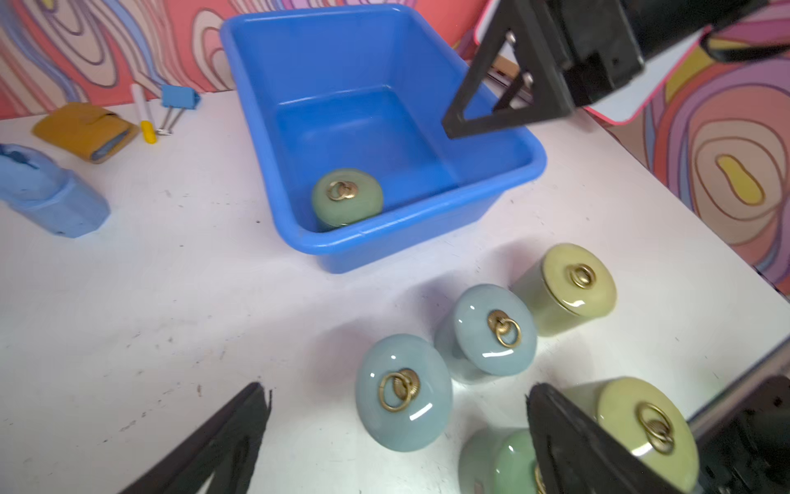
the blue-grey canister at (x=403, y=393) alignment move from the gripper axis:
right by 5 millimeters, down by 102 millimeters
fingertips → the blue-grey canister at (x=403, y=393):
127 millimeters
